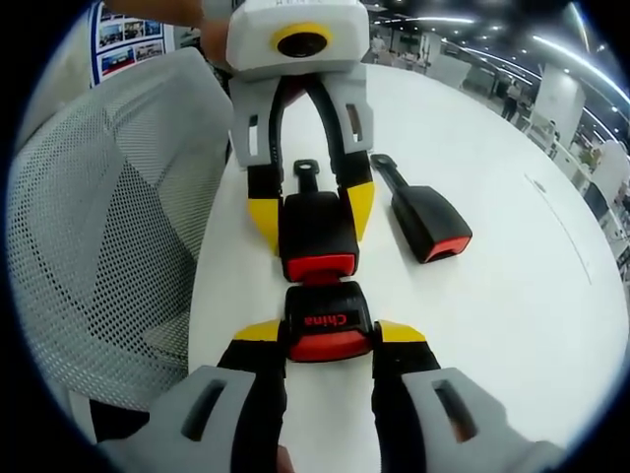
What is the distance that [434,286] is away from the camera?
15.4 centimetres

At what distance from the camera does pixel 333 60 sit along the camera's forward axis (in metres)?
0.083

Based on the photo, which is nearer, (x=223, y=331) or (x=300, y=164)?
(x=223, y=331)

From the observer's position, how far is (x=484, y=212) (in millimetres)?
216

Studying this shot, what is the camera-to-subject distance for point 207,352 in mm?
114

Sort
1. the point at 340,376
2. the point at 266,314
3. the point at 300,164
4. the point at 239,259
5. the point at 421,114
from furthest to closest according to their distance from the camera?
the point at 421,114, the point at 300,164, the point at 239,259, the point at 266,314, the point at 340,376

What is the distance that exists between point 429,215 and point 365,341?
11.7 centimetres

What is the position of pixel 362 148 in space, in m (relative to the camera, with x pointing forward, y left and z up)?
(0.140, -0.030, 0.064)

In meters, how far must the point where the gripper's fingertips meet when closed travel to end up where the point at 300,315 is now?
0.026

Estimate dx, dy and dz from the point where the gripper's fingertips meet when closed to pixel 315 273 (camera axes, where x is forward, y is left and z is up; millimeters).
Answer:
(16, 8, 36)

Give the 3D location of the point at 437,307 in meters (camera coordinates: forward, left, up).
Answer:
(0.142, -0.094, -0.058)

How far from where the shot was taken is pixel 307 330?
0.345ft

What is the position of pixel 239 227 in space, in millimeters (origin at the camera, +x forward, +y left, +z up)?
(189, 78, 9)

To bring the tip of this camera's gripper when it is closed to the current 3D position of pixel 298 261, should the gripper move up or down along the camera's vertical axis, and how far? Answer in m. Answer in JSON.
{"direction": "up", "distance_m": 0.045}

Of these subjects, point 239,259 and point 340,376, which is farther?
point 239,259

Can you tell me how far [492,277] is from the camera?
0.157 m

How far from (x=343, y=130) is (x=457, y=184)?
0.209 meters

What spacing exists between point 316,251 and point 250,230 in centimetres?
8.3

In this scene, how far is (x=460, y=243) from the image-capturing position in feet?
0.489

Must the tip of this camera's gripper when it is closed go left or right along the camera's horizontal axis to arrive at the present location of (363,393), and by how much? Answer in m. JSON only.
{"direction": "right", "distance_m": 0.023}

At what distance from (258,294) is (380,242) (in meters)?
0.113

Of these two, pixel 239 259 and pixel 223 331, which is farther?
pixel 239 259

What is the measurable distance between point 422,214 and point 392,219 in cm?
4.2

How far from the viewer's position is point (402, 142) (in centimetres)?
30.2

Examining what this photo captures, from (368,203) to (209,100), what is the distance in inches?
12.64

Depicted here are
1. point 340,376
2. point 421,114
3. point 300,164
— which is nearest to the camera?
point 340,376

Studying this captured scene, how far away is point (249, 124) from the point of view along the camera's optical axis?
0.382 feet
